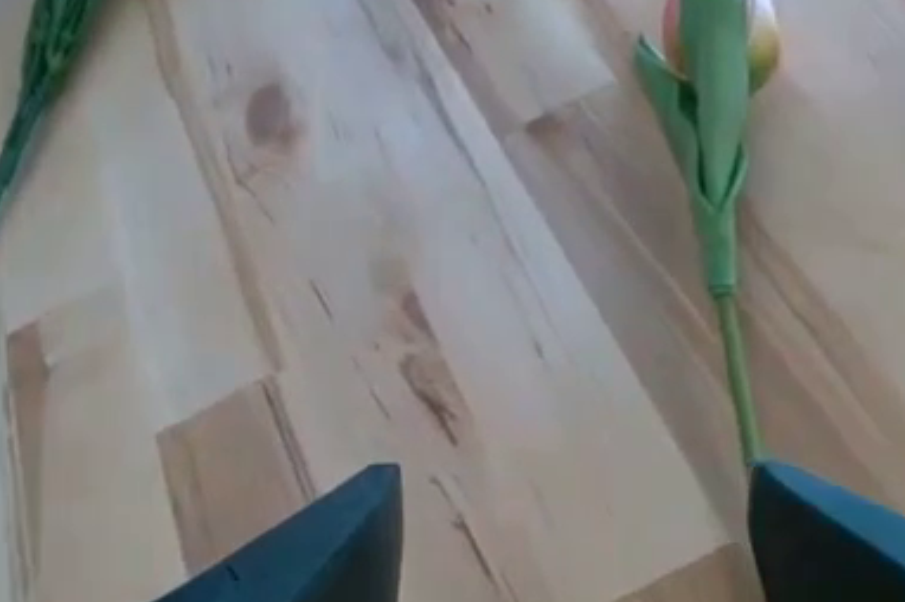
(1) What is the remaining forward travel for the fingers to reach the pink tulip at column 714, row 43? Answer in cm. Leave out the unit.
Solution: 12.9
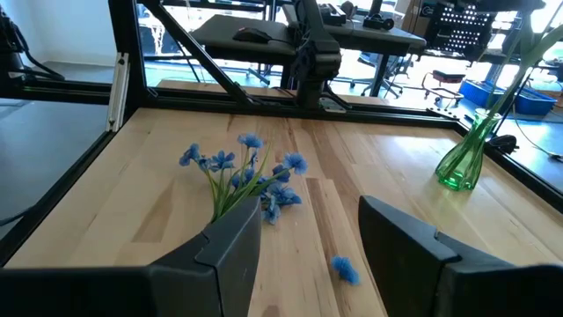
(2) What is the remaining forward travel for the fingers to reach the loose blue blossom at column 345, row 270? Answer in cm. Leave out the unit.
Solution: 14.8
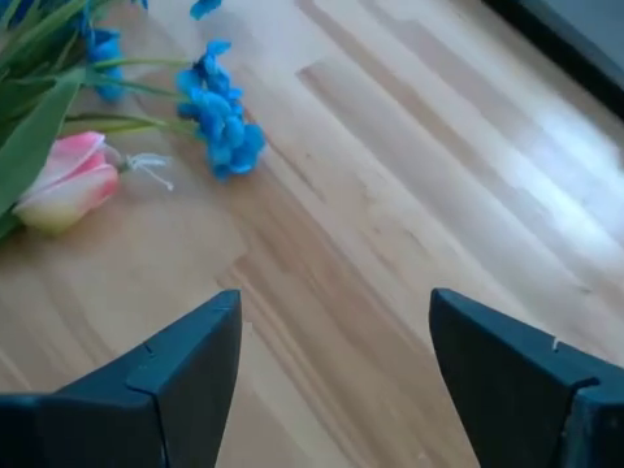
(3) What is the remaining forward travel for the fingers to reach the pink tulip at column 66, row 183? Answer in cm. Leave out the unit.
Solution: 7.4
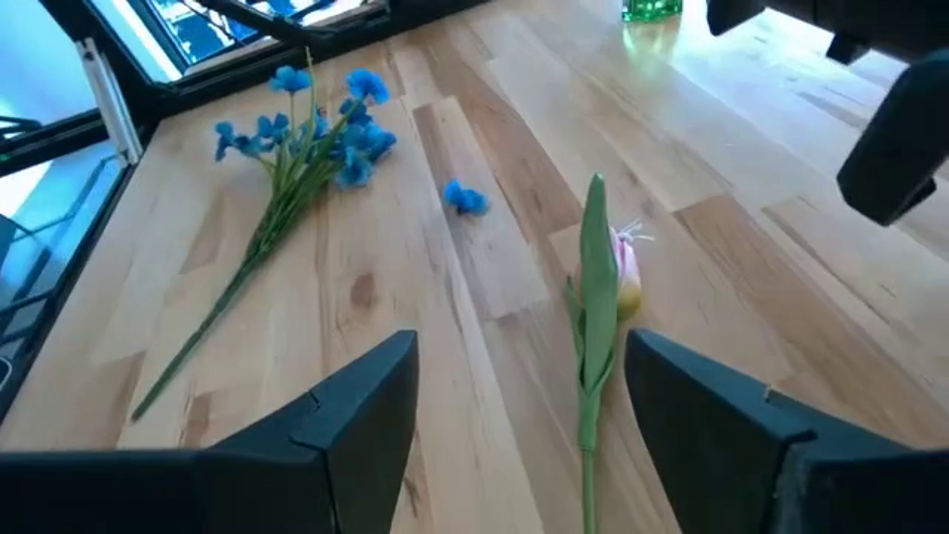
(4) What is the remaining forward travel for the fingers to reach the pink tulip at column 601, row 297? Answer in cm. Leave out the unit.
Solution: 11.4
